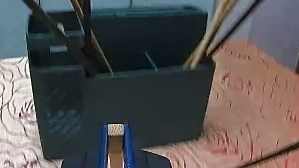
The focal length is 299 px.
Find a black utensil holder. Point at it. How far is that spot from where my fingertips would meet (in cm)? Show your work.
Where the fingertips would meet: at (110, 137), depth ≈ 13.1 cm
Black utensil holder: at (125, 99), depth ≈ 32.6 cm
Ahead = object depth - fingertip depth = 32.6 - 13.1 = 19.5 cm
Right of the fingertips ≈ 1.6 cm
Down from the fingertips ≈ 0.9 cm
Straight-line distance = sqrt(ahead^2 + right^2 + down^2) = sqrt(19.5^2 + 1.6^2 + 0.9^2) = 19.6 cm
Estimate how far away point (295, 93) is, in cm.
47.9
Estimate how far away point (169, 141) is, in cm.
37.3
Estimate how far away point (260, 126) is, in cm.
40.3
